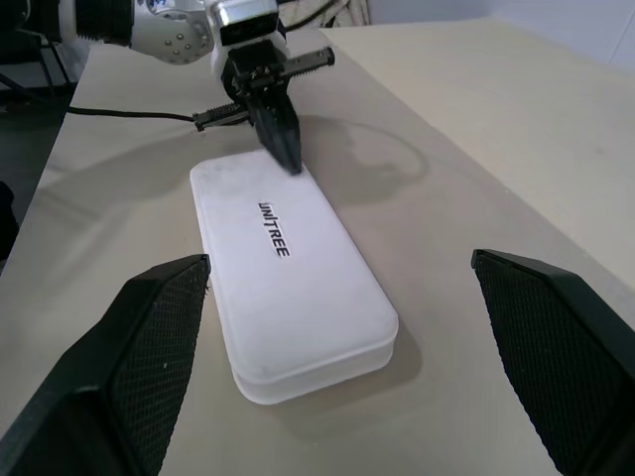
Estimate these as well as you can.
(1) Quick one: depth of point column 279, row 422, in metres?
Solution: It's roughly 0.178 m from the lens.
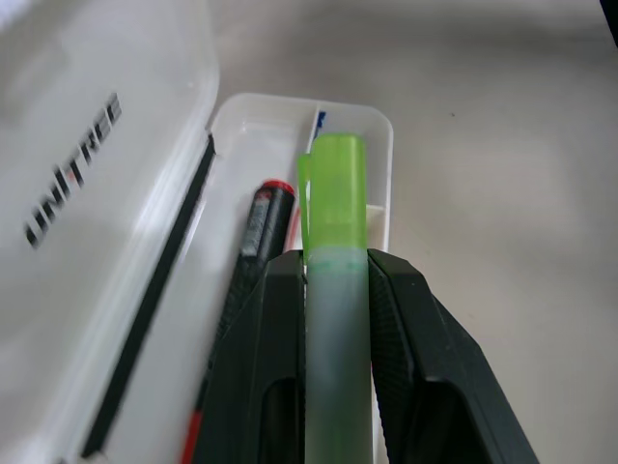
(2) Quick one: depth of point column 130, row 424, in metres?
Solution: It's roughly 0.127 m from the lens.
